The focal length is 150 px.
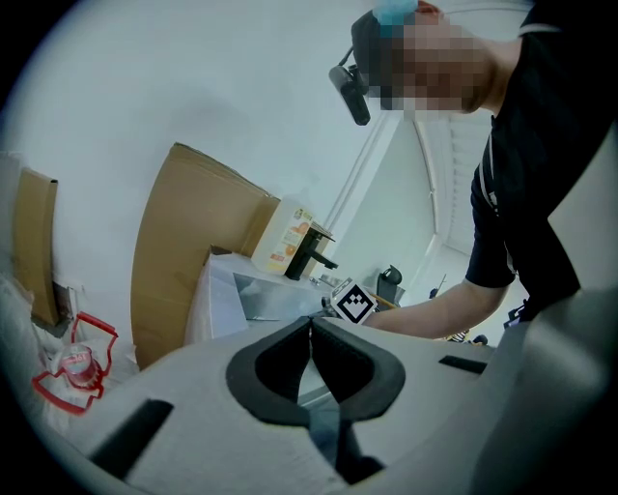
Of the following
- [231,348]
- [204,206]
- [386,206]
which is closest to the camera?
[231,348]

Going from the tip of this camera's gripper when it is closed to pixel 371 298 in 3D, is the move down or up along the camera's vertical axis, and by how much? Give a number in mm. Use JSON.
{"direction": "down", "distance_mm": 43}

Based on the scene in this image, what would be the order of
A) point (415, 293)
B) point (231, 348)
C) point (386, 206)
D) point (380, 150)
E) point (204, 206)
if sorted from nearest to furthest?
point (231, 348) < point (204, 206) < point (380, 150) < point (386, 206) < point (415, 293)

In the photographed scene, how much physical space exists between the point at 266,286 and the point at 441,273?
14.435 ft

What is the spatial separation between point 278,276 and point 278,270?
0.021 m

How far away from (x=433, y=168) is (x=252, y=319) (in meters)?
2.688

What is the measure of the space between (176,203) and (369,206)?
3.750 ft

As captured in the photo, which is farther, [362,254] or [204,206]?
[362,254]

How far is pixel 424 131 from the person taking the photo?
1159mm

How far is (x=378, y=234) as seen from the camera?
1287mm

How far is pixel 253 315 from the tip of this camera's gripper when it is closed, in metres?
0.339

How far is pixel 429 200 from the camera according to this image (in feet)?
6.503

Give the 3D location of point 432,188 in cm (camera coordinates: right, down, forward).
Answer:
(205.1, -95.9, 190.2)

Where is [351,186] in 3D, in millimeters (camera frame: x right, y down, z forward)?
(191, -271, 621)

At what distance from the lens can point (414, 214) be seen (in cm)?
172.2

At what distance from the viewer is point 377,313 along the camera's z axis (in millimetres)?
258

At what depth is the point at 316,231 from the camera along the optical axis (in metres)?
0.426

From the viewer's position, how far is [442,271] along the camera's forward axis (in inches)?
115.55

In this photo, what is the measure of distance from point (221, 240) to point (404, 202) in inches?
68.09

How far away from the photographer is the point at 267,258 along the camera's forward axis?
1.206ft

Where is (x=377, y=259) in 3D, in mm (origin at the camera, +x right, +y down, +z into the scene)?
(720, 150, 1450)

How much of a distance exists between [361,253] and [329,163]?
893 millimetres

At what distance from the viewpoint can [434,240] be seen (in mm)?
3148

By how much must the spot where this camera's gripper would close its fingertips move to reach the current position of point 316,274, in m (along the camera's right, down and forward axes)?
(0.025, 0.077, 0.540)

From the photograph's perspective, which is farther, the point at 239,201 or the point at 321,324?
the point at 239,201

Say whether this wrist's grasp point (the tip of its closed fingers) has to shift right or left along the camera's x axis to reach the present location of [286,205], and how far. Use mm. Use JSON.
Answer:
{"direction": "left", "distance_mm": 68}

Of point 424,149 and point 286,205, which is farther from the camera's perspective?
point 424,149
